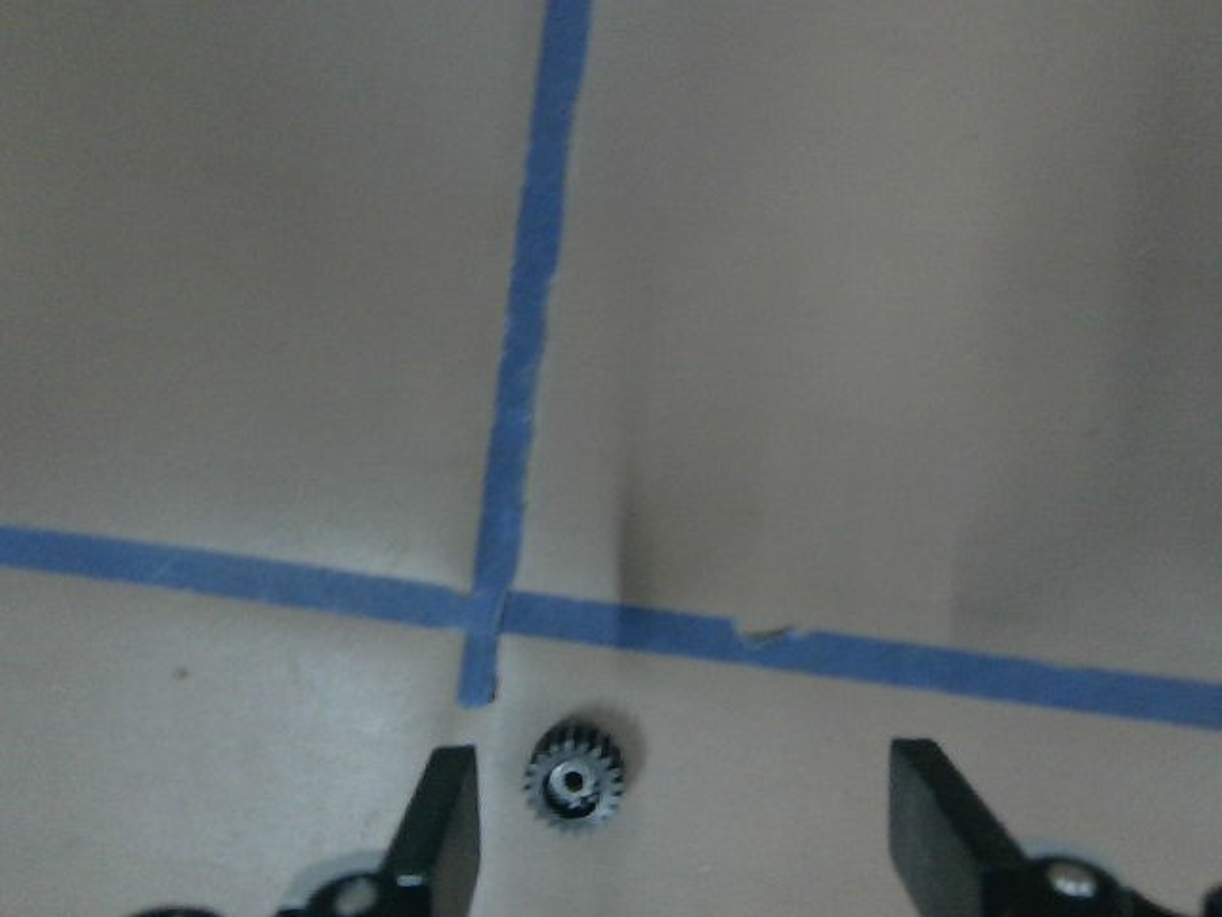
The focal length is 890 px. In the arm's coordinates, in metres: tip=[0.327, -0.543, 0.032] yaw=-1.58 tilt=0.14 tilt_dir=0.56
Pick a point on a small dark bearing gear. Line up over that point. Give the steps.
Small dark bearing gear: pixel (575, 772)
Spot straight below the gripper: (681, 714)
Offset right in the image ≈ -0.024 m
Offset up in the image ≈ -0.013 m
Image right, in the arm's axes = (cos(yaw), sin(yaw)) = (cos(-1.58), sin(-1.58)) = (-0.009, -1.000)
Image up, in the arm's axes = (-sin(yaw), cos(yaw)) = (1.000, -0.009)
Move = offset right × image right + offset up × image up = -0.024 × (-0.009, -1.000) + (-0.013) × (1.000, -0.009) = (-0.013, 0.024) m
Target = tip + move = (0.327, -0.543) + (-0.013, 0.024) = (0.314, -0.519) m
Length of the move = √((-0.013)² + 0.024²) = 0.027 m
Lined up before moving (within 0.02 m)? 0.027 ≥ 0.02, so no
